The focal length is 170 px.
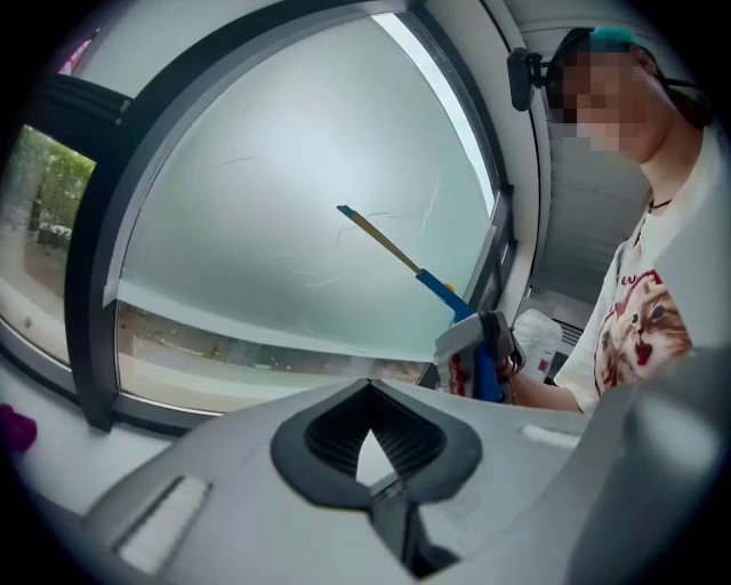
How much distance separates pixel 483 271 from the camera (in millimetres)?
1219

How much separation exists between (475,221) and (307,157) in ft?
3.763

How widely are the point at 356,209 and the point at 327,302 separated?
30.1 cm

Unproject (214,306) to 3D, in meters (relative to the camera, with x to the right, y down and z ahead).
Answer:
(-0.372, 0.035, 0.334)

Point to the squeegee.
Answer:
[394, 246]

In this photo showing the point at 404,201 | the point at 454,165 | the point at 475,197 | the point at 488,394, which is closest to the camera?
the point at 488,394

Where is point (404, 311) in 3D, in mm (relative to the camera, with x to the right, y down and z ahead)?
(176, 91, 799)

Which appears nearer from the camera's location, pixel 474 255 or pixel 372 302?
pixel 372 302

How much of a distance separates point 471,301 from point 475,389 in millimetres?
1246

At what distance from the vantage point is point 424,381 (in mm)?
1226

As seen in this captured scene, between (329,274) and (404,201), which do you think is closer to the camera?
(329,274)

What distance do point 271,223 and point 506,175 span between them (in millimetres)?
1933

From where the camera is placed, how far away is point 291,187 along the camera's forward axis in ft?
1.193

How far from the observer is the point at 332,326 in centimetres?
57.2

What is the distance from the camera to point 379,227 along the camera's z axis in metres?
0.563

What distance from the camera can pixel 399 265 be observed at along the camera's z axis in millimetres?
679

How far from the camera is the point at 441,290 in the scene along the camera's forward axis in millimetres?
227

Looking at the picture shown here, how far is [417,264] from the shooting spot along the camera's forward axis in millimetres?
751
